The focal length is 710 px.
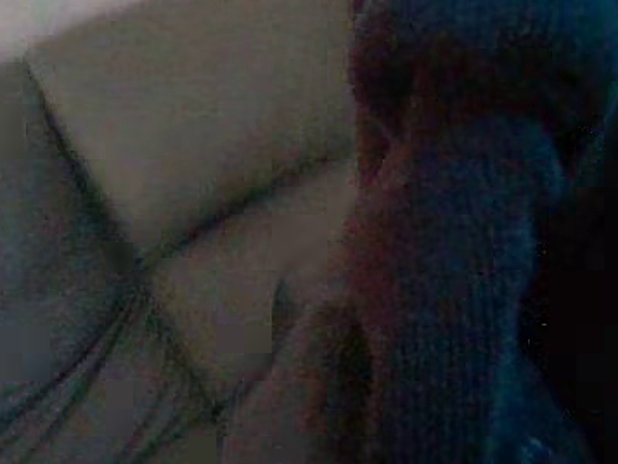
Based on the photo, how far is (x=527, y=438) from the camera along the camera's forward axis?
0.06 metres

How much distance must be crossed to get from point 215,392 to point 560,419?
0.91m

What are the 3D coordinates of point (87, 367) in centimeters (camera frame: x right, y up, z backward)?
(-28.5, -17.6, -91.4)

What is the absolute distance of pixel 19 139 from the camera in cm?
94.3

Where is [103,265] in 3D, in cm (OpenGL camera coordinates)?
(-27.8, -4.6, -96.2)

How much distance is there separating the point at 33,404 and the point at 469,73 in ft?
3.04

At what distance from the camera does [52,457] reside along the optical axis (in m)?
0.87

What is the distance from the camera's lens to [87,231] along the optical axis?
3.173 feet

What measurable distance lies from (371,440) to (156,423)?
2.967 feet

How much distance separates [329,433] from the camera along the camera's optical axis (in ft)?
0.20

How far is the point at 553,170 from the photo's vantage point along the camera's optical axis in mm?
59

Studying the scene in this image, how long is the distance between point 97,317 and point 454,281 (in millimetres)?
929

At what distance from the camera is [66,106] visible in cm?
97.1

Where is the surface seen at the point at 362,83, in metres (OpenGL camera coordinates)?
(0.005, 0.013, -0.064)

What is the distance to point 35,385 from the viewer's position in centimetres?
88.6

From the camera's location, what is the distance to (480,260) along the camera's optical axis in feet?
0.18

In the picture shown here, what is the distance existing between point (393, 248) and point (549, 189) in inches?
0.58

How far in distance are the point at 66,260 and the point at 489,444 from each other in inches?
37.00
